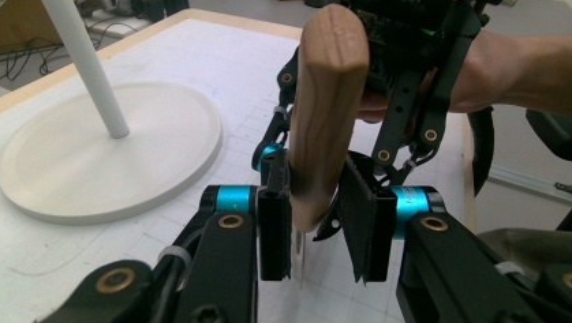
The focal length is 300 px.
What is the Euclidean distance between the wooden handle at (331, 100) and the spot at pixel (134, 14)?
2.531 m.

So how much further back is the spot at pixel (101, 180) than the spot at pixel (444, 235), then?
0.194 m.

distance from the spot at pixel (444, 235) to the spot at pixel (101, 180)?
0.277 m.

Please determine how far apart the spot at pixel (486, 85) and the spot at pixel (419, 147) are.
0.079 m.

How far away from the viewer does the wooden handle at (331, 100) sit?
0.072 m.

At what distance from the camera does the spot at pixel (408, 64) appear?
0.147 m.

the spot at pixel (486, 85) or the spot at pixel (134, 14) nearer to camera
The spot at pixel (486, 85).

